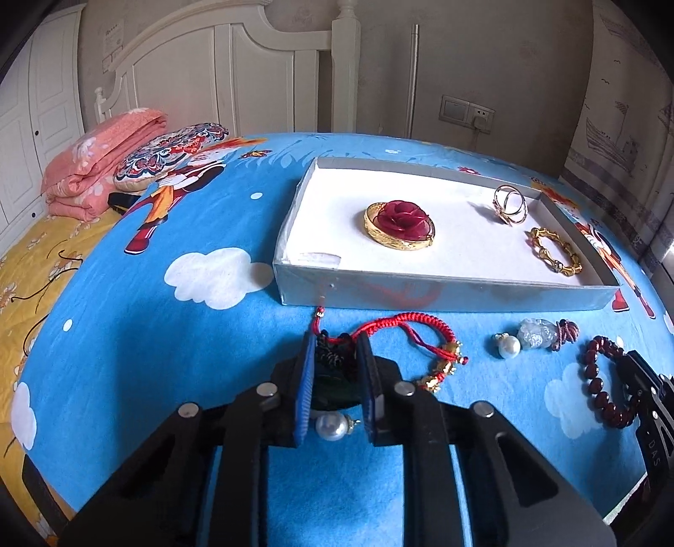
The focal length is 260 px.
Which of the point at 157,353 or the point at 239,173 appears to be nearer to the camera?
the point at 157,353

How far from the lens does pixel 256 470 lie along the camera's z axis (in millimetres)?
45

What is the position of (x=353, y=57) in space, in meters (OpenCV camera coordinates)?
(0.049, -0.634, 0.547)

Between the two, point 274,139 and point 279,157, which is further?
point 274,139

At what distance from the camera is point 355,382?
11.3 cm

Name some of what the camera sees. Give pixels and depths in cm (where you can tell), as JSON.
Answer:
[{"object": "gold link bracelet", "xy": [554, 250]}, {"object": "grey box", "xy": [421, 290], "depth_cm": 13.5}, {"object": "red rose brooch", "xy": [400, 225], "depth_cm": 18.9}, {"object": "gold ring", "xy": [510, 204]}, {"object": "green pendant", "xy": [337, 389], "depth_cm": 11.0}, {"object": "loose pearl", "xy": [332, 426], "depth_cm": 9.4}]

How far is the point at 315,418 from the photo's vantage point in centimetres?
10.2

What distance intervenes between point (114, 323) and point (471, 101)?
0.93 metres

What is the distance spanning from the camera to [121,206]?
52.0 centimetres

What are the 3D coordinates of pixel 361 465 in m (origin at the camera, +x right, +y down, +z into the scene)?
(0.011, 0.082, 0.091)

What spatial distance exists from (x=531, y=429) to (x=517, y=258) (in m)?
0.15

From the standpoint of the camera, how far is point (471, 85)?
54.6 centimetres

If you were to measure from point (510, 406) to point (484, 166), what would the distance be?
420mm

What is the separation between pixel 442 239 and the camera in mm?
202

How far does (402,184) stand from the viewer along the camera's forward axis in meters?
0.26

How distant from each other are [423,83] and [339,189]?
26.11 inches

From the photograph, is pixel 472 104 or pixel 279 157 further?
pixel 472 104

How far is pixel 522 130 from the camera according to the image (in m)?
0.57
